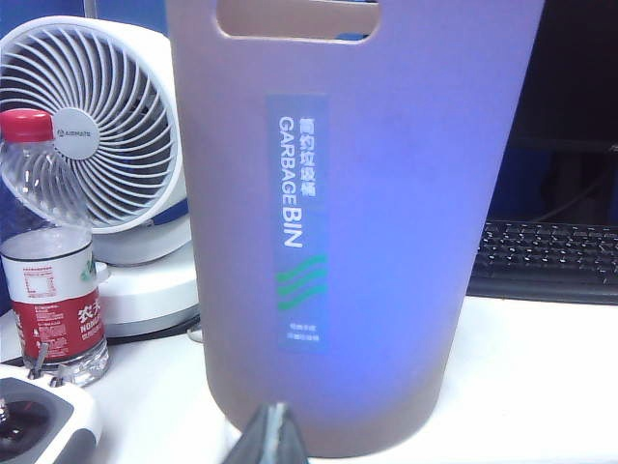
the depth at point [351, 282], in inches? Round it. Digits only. 8
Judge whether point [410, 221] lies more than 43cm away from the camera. No.
